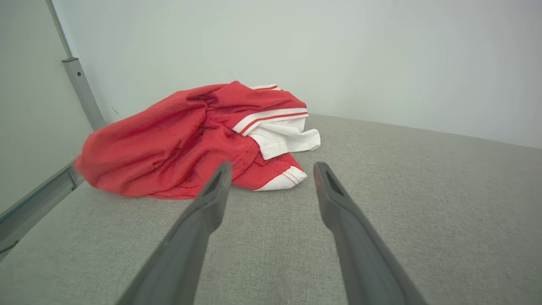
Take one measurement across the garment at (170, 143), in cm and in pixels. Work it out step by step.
True span ≈ 29.0 cm
Edge pixels: (81, 152), (316, 129)
Span in pixels = √((316 − 81)² + (152 − 129)²) = 236 px
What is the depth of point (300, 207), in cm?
23.3
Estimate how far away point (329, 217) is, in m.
0.083
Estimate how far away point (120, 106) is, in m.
0.737
